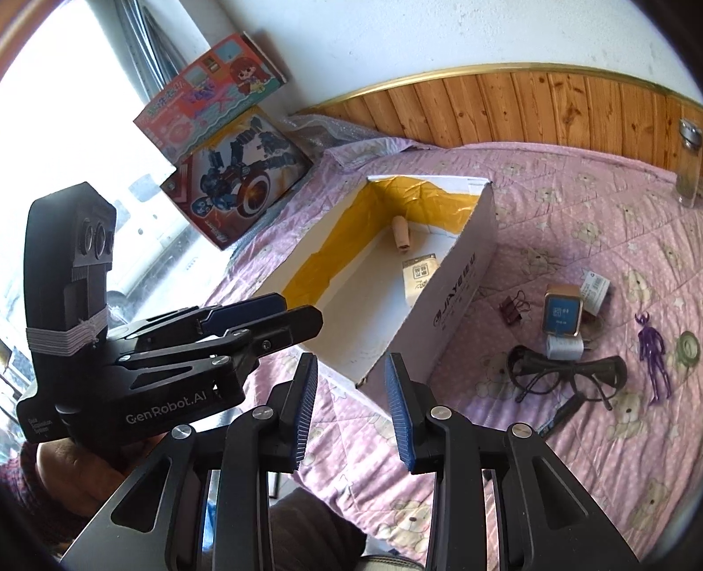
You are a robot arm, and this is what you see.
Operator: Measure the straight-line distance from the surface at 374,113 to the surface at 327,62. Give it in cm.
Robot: 23.8 cm
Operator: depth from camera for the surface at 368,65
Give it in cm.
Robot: 60.5 cm
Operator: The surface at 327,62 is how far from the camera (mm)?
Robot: 656 mm
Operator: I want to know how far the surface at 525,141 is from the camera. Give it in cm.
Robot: 52.2 cm
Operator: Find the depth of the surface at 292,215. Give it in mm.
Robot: 760 mm
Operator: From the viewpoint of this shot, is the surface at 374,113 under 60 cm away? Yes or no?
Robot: no
